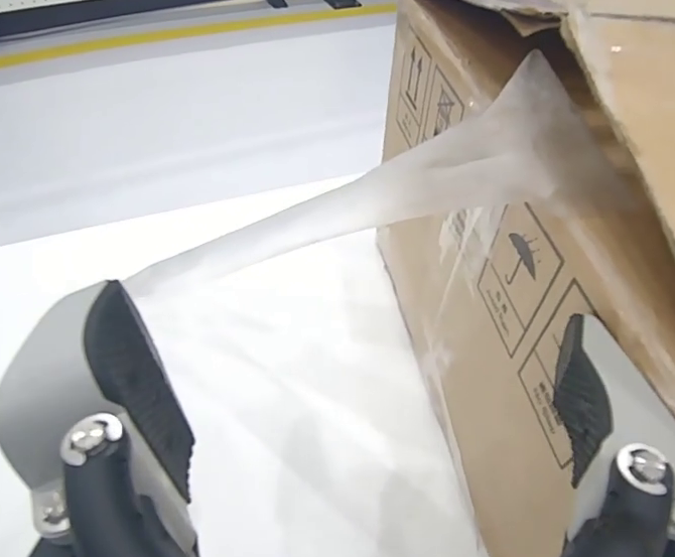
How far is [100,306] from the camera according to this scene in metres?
0.100

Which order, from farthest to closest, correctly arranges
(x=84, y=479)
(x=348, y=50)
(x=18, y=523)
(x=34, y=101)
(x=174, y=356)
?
(x=348, y=50) → (x=34, y=101) → (x=174, y=356) → (x=18, y=523) → (x=84, y=479)

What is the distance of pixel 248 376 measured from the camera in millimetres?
273

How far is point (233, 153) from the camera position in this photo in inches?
59.52

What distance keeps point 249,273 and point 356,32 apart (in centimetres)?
203.4

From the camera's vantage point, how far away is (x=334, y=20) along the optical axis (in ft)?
6.956

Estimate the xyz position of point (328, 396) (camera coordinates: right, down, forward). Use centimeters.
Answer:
(-0.4, 6.5, 26.4)

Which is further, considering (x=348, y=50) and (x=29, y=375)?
(x=348, y=50)

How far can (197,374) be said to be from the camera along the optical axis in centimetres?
27.3

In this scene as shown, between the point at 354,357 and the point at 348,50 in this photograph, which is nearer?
the point at 354,357

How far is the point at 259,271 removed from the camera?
12.69 inches

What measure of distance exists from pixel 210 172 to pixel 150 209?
0.212 m

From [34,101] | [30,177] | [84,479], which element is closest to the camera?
[84,479]

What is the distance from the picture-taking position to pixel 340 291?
0.310 m

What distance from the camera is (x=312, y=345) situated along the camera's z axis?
285 mm

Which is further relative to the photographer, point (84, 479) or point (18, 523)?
point (18, 523)

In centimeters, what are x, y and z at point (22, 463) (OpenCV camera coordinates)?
(-5.5, 3.2, 8.3)

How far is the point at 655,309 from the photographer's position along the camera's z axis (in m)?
0.096

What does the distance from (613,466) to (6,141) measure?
72.45 inches

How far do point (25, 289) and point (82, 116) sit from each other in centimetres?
154.3

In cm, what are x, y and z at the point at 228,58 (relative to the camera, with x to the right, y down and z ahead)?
(-41.8, -84.2, 188.3)

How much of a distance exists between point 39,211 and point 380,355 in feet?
4.431

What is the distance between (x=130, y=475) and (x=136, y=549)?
0.014 meters
